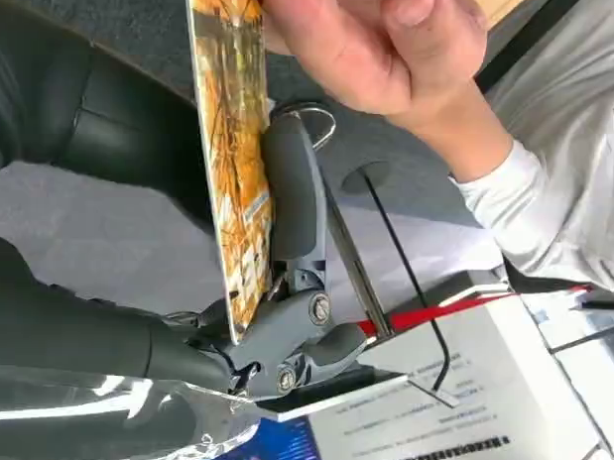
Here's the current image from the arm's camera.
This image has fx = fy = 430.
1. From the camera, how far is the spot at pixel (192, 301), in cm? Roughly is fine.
About 335cm.
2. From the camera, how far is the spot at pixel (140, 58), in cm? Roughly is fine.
About 125cm.
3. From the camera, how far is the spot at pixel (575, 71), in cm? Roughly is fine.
About 67cm.
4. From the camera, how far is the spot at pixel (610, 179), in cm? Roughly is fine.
About 60cm.
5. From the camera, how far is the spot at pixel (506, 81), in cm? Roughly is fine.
About 74cm.
